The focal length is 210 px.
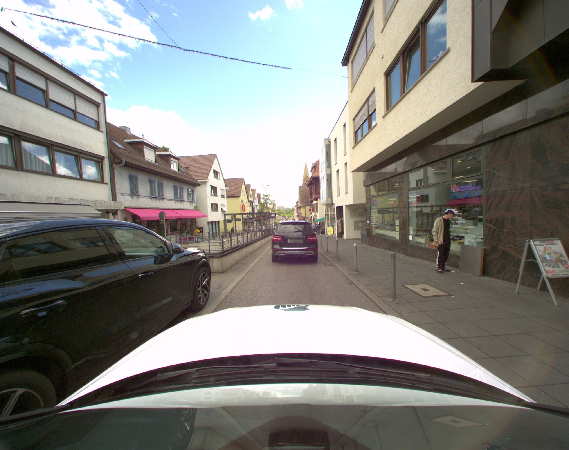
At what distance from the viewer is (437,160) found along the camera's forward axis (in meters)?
6.59

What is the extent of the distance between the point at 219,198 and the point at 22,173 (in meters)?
25.8

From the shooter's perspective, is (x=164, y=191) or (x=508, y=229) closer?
(x=508, y=229)

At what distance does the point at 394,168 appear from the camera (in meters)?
9.08

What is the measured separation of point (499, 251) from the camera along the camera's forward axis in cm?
475

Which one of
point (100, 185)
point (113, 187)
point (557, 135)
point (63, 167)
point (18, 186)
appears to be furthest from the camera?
point (113, 187)

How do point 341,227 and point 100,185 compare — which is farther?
point 341,227

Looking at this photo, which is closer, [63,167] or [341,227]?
[63,167]

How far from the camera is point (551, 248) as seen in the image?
3640 millimetres

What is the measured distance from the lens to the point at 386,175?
975 centimetres

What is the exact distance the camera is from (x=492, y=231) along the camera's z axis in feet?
16.1

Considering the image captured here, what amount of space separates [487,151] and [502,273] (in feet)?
9.02

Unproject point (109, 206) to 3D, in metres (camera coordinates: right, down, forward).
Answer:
(-11.30, -1.04, 13.44)

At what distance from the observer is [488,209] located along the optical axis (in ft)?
16.2

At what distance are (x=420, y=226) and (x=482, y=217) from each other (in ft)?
13.8

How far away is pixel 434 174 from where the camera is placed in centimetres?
920

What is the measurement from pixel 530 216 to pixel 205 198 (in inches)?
1239

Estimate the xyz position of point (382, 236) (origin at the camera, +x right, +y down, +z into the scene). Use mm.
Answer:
(4898, 641, 11057)

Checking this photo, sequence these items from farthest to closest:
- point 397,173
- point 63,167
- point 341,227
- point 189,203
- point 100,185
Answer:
point 189,203 > point 341,227 > point 100,185 > point 63,167 > point 397,173

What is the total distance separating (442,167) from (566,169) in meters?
3.27

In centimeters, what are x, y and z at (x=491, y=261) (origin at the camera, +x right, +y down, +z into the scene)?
(479, 87, 501)

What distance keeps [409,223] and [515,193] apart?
4.12 m

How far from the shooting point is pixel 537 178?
396cm
